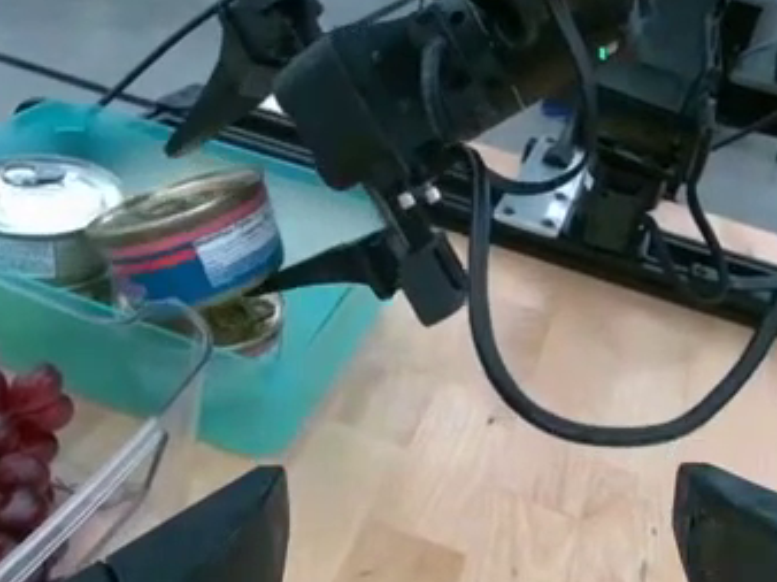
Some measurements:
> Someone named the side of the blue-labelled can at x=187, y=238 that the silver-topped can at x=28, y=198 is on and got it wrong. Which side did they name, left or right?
right
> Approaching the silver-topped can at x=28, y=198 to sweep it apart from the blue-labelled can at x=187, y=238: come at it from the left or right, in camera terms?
right
